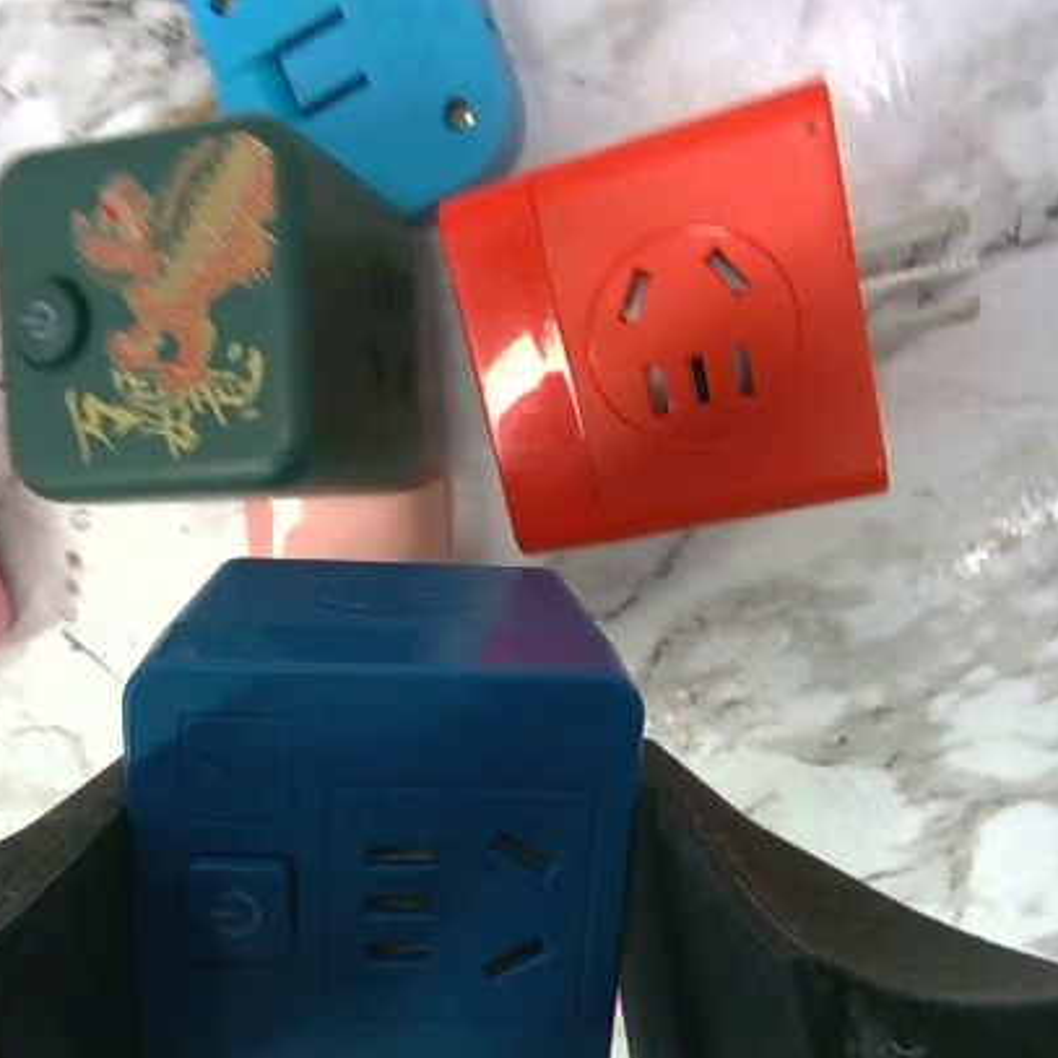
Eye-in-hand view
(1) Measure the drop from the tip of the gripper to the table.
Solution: 9.3 centimeters
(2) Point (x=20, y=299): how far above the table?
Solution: 7.9 centimeters
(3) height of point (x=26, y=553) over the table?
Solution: 0.0 centimeters
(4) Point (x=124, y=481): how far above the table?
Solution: 8.2 centimeters
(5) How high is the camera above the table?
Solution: 22.0 centimeters
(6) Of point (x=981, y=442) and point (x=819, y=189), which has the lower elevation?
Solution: point (x=981, y=442)
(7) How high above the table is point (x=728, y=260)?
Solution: 5.9 centimeters
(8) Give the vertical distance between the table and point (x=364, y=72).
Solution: 1.6 centimeters
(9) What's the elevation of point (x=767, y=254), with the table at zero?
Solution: 6.0 centimeters
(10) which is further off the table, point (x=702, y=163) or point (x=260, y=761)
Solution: point (x=260, y=761)
